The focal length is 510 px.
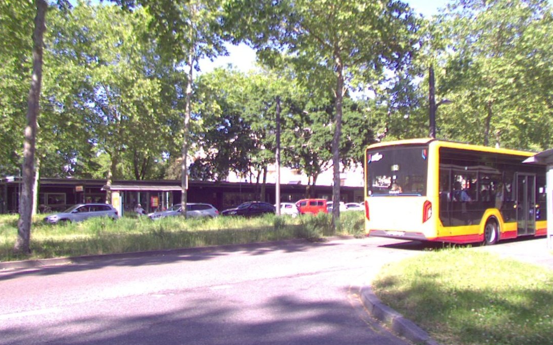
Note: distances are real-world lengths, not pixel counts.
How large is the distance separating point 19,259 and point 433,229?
35.9ft

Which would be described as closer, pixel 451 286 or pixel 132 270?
pixel 451 286

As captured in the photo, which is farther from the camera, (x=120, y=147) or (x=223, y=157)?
(x=223, y=157)

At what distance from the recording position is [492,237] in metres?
16.7

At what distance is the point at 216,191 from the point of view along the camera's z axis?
64.8 meters

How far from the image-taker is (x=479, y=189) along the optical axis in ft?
58.2

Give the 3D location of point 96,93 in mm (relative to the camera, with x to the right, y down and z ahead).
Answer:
(-14962, -6364, 41864)

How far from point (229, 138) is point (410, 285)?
44.0 metres

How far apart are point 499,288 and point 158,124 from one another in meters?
35.9

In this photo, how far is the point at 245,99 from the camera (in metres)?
53.8

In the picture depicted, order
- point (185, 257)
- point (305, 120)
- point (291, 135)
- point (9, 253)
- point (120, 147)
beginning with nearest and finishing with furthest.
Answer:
point (9, 253) < point (185, 257) < point (120, 147) < point (291, 135) < point (305, 120)

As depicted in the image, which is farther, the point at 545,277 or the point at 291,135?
the point at 291,135

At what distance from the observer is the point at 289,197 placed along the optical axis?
74392 mm

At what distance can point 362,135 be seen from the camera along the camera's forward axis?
57120 millimetres

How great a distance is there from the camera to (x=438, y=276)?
8872 mm

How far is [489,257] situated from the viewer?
1211 centimetres

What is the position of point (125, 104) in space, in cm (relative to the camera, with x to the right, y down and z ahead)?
(-1148, -503, 3838)

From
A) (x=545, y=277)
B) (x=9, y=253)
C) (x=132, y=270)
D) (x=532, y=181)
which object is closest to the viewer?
(x=545, y=277)

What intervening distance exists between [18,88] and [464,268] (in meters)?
34.4

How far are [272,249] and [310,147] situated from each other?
38609 millimetres

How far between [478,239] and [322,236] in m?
5.26

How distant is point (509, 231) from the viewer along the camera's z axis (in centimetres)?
1727

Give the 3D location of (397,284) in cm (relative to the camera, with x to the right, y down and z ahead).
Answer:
(197, 179, 834)
